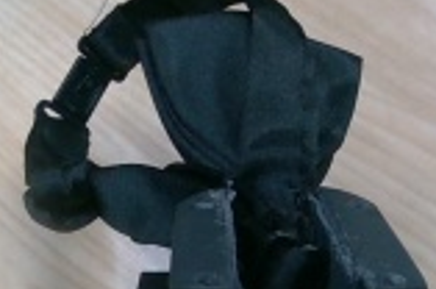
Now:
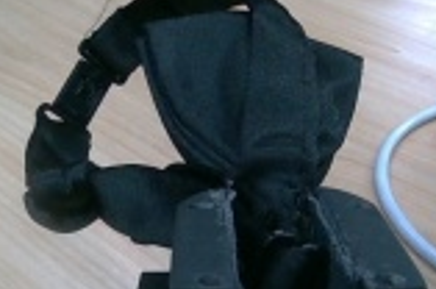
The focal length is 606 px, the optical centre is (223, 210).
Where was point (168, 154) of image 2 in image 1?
hidden
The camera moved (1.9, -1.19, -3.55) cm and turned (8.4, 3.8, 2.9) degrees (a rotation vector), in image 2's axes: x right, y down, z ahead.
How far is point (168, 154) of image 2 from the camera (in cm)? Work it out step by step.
Same point in image 1: hidden, so can't triangulate
Depth by eye ≈ 27.4 cm
